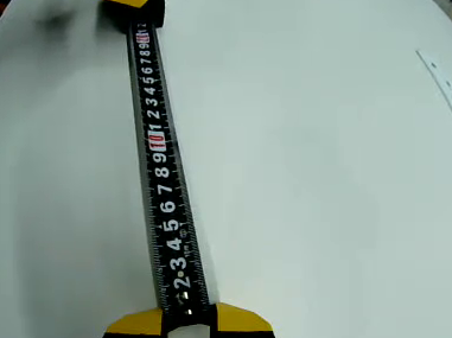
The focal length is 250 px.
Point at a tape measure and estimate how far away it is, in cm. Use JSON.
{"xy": [176, 254], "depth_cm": 11.1}
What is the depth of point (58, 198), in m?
0.142
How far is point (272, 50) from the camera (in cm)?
17.7
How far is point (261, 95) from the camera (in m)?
0.163
